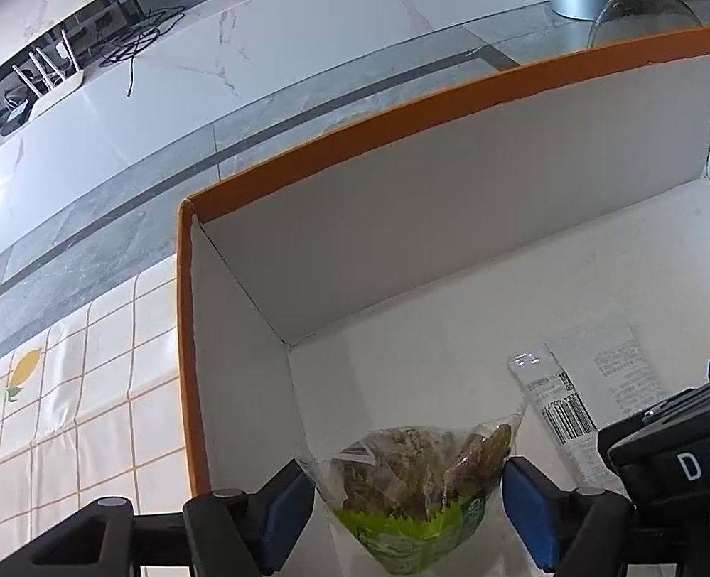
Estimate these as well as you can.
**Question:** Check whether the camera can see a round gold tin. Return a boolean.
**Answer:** false

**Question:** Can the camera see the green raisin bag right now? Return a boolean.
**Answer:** true

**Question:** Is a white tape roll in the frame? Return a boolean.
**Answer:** false

